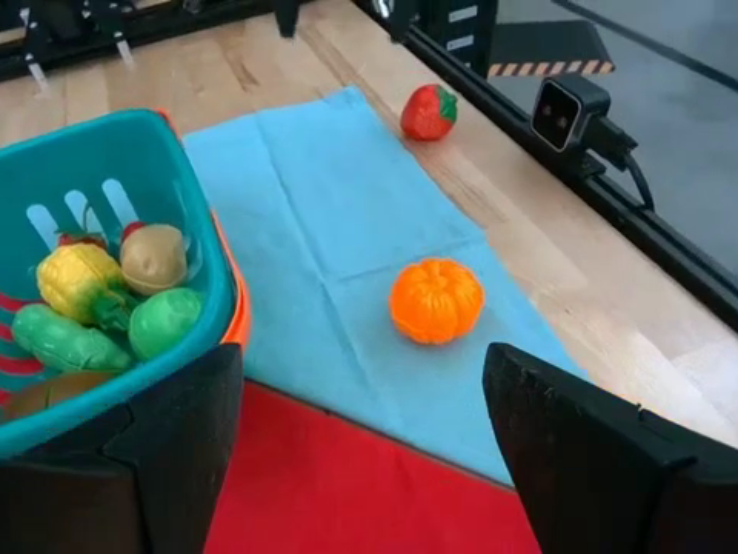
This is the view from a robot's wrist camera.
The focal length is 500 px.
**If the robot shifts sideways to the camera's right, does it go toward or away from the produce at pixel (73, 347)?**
Away from.

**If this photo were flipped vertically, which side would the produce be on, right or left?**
Left.

